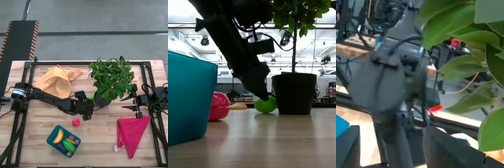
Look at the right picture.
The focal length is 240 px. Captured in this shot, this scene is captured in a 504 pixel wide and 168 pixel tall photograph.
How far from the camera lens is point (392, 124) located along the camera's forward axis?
274 millimetres

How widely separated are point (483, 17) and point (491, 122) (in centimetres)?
5.8

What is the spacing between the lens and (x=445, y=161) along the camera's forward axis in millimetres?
90

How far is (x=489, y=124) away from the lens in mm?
131

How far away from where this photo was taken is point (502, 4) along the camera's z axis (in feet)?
0.307

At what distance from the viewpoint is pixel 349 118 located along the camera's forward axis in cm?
66.9

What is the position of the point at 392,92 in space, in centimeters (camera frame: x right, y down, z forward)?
(-3.1, 0.9, 26.8)

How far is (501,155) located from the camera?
1.826 feet

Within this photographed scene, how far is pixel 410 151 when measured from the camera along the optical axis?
0.948 ft

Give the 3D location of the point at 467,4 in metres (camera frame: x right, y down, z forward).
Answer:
(0.027, -0.046, 0.150)

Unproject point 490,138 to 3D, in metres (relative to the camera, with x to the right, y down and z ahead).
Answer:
(0.034, 0.027, 0.126)

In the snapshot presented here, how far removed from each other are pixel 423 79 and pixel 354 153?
0.280 meters

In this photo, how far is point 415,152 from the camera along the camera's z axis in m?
0.295

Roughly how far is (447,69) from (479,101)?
0.034 metres

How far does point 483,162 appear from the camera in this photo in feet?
0.252

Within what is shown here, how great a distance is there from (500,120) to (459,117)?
0.771 metres
